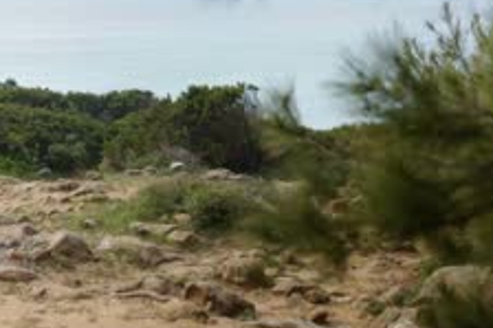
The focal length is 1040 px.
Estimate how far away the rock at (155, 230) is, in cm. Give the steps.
Endpoints: (128, 226), (175, 229)
Real size ≈ 31.7 cm
Size in pixels = √((175 − 128)² + (229 − 226)²) = 47 px
Depth = focal length × real size / size in pixels = 1040 × 31.7 / 47 = 701.4 cm
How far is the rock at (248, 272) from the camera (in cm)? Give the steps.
Endpoints: (218, 275), (270, 275)
Real size ≈ 29.4 cm
Size in pixels = 270 − 218 = 52 px
Depth = focal length × real size / size in pixels = 1040 × 29.4 / 52 = 588.0 cm
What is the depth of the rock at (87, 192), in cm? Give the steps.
Endpoints: (61, 198), (107, 198)
Real size ≈ 36.7 cm
Size in pixels = 107 − 61 = 46 px
Depth = focal length × real size / size in pixels = 1040 × 36.7 / 46 = 829.7 cm
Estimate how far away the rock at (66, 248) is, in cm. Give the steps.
Endpoints: (32, 255), (93, 253)
Real size ≈ 36.7 cm
Size in pixels = √((93 − 32)² + (255 − 253)²) = 61 px
Depth = focal length × real size / size in pixels = 1040 × 36.7 / 61 = 625.7 cm
